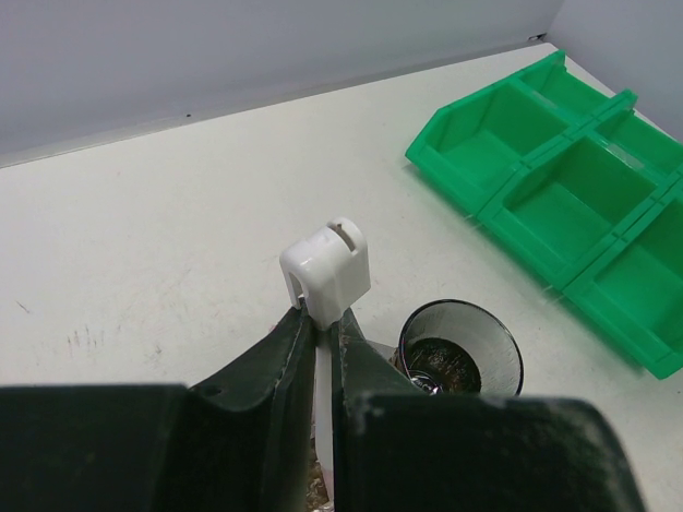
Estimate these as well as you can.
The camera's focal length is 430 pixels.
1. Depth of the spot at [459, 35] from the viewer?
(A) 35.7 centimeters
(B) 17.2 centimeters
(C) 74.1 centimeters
(C) 74.1 centimeters
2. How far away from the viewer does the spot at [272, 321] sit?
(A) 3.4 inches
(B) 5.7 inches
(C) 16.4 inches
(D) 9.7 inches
(C) 16.4 inches
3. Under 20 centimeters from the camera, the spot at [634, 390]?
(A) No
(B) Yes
(A) No
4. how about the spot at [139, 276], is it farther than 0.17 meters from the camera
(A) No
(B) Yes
(B) Yes
